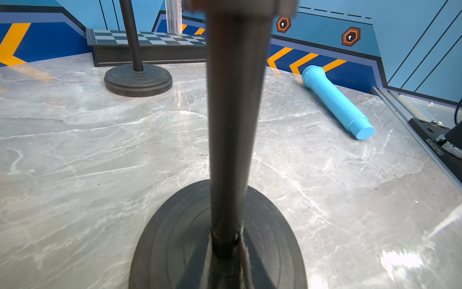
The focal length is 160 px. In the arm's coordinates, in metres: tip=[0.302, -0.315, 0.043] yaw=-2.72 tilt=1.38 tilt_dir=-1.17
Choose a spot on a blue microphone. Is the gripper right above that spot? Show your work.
Blue microphone: pixel (337, 102)
Where the gripper would land: (226, 233)
Gap right in the picture ≈ 0.208 m
Gap up in the picture ≈ 0.233 m
Picture right, in the arm's axes = (cos(yaw), sin(yaw)) = (cos(-2.72), sin(-2.72)) = (-0.912, -0.409)
Picture up, in the arm's axes = (-sin(yaw), cos(yaw)) = (0.409, -0.912)
Move = gap right × picture right + gap up × picture up = 0.208 × (-0.912, -0.409) + 0.233 × (0.409, -0.912) = (-0.094, -0.298) m
Target = tip + move = (0.302, -0.315) + (-0.094, -0.298) = (0.208, -0.613) m
Distance to move = √((-0.094)² + (-0.298)²) = 0.312 m
Lined up (within 0.02 m)? 0.312 ≥ 0.02, so no
